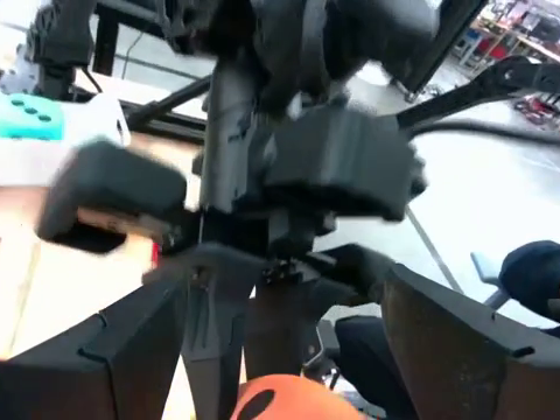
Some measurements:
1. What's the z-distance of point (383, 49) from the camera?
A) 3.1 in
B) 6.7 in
B
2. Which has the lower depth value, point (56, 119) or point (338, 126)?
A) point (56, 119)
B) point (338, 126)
B
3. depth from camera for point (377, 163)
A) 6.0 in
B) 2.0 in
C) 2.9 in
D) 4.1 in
A
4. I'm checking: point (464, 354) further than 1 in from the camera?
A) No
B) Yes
B
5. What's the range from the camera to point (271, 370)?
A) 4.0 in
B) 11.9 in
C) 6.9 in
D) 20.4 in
C
